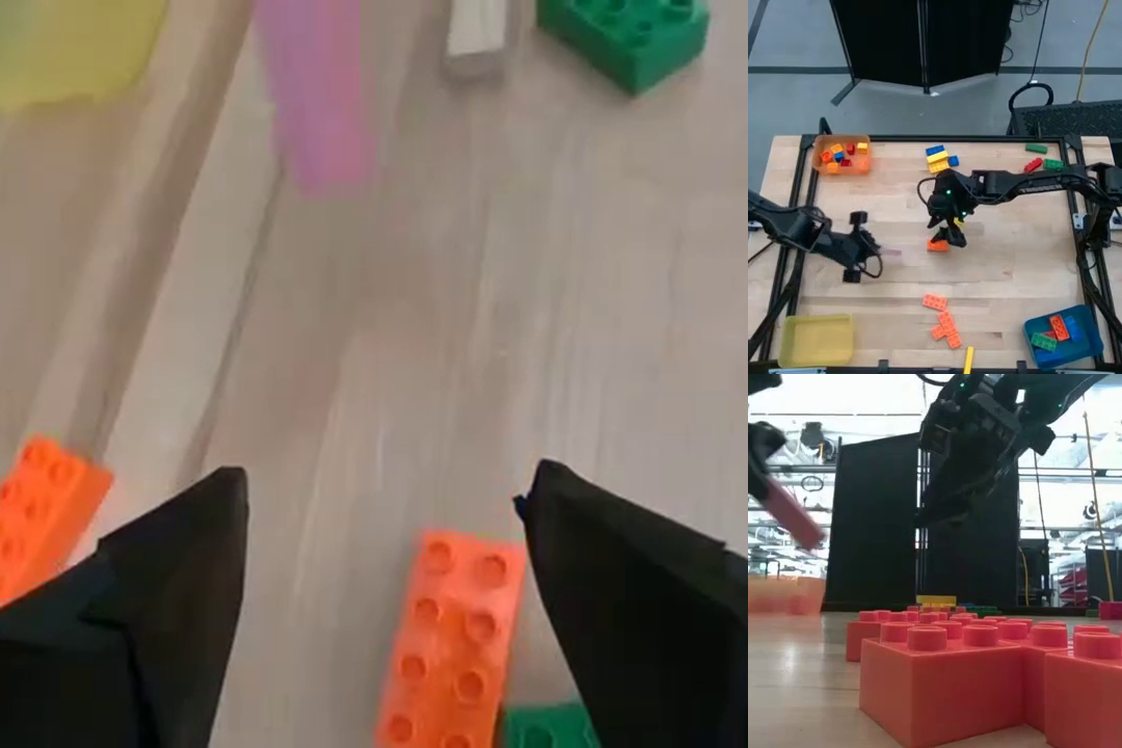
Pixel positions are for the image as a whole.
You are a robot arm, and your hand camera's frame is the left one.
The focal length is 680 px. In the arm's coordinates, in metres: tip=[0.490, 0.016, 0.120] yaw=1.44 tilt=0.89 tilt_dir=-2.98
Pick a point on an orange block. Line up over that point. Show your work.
Orange block: pixel (454, 636)
Where the gripper would land: (477, 592)
Error right in the image ≈ -0.008 m
Error up in the image ≈ -0.011 m
Image right, in the arm's axes = (cos(yaw), sin(yaw)) = (cos(1.44), sin(1.44)) = (0.130, 0.991)
Image up, in the arm's axes = (-sin(yaw), cos(yaw)) = (-0.991, 0.130)
Move = error right * image right + error up * image up = -0.008 * (0.130, 0.991) + (-0.011) * (-0.991, 0.130) = (0.010, -0.009) m
Target = tip + move = (0.490, 0.016) + (0.010, -0.009) = (0.500, 0.007) m
Length of the move = sqrt(0.010^2 + (-0.009)^2) = 0.013 m
Lined up to begin with (within 0.02 m)? 0.013 < 0.02, so yes
